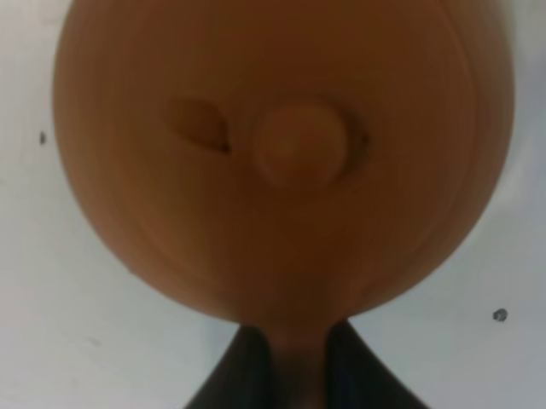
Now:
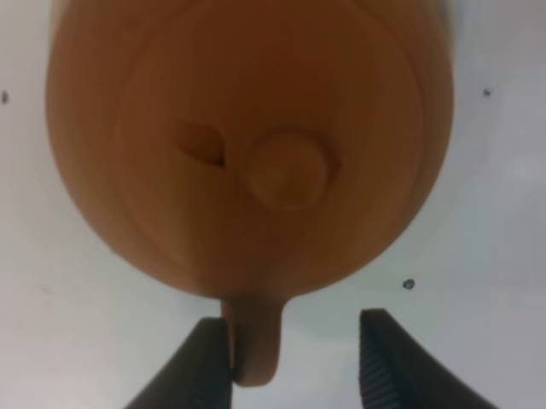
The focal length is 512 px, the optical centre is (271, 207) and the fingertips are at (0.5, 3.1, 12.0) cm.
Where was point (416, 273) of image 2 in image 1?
[509, 302]
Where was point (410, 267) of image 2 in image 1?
[500, 296]
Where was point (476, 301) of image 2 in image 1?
out of view
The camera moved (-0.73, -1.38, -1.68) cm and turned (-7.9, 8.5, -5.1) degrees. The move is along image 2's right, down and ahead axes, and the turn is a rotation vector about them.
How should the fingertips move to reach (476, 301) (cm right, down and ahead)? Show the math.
Match in image 1: out of view, so can't triangulate
Depth ≈ 20.7 cm
Right of the camera = (x − centre x) × depth / focal length = (476 − 271) × 20.7 / 512 = 8.3 cm
Down from the camera = (y − centre y) × depth / focal length = (301 − 207) × 20.7 / 512 = 3.8 cm
Offset = (right, down, depth) − fingertips = (8.3, 3.8, 20.7) − (0.5, 3.1, 12.0) = (7.8, 0.7, 8.7) cm
Is that point where the fingertips would close? no
